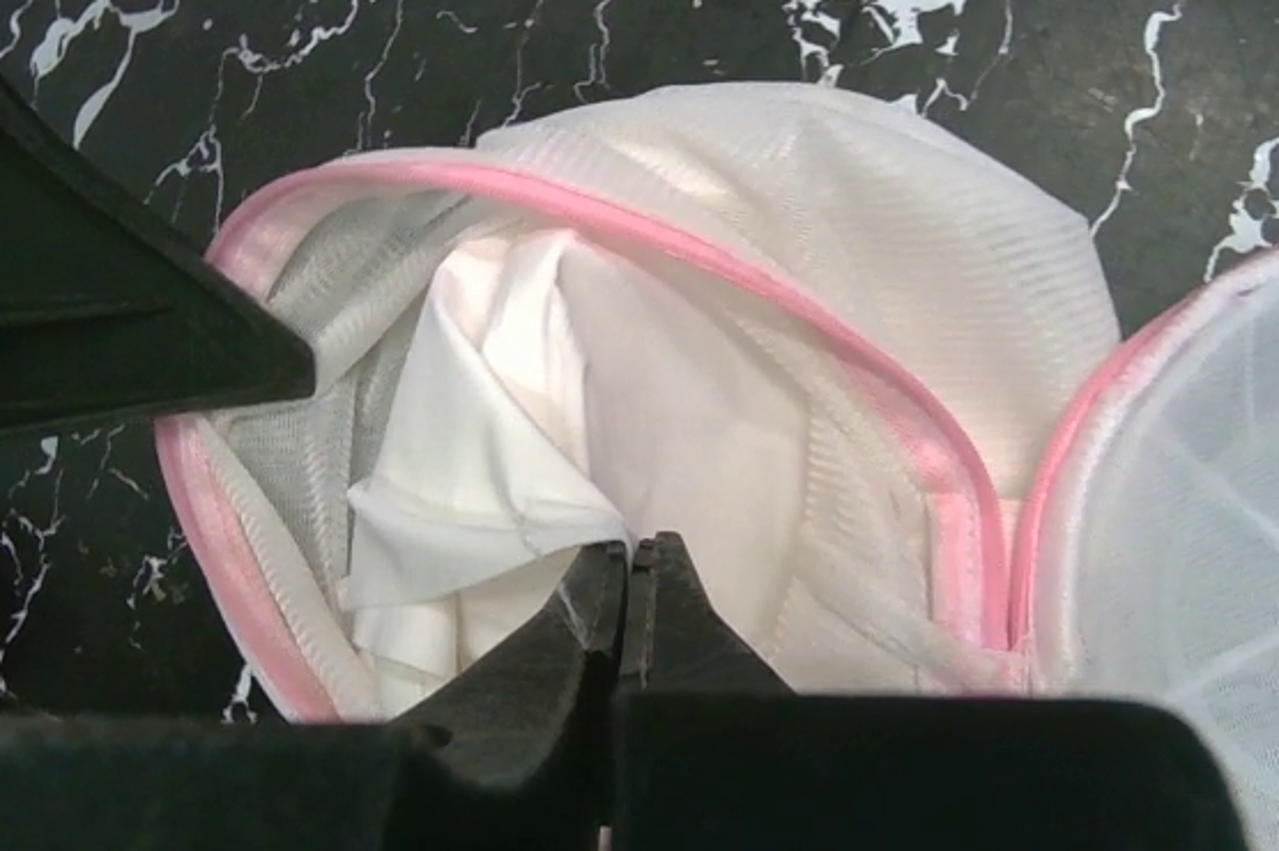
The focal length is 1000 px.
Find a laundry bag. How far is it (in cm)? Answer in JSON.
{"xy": [714, 313], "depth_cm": 19.4}
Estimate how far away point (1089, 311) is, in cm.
20.2
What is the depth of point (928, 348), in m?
0.208
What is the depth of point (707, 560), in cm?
19.5
